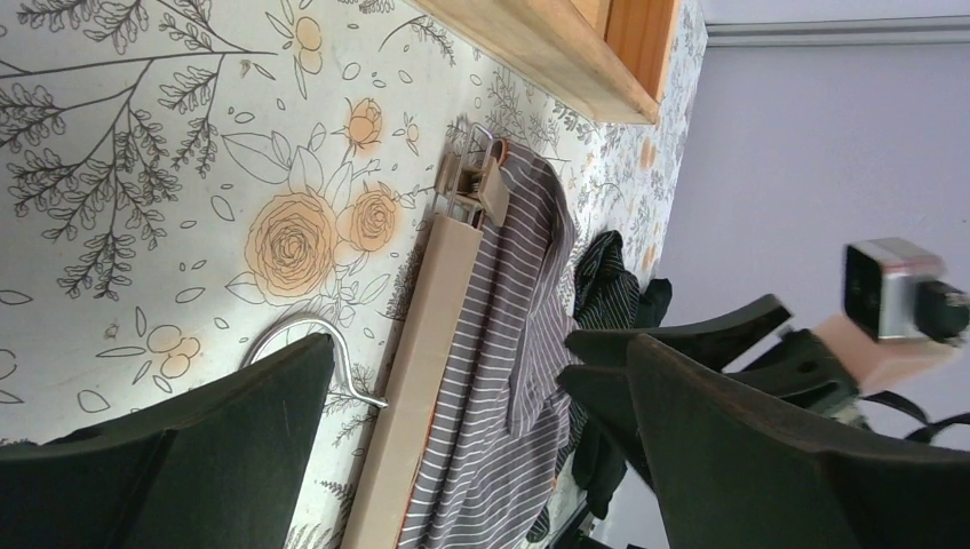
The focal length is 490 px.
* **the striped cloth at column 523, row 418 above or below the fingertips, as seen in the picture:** Below.
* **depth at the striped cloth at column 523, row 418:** 36 cm.
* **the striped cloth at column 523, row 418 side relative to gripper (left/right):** Right.
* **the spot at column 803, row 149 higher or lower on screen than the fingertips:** Higher.
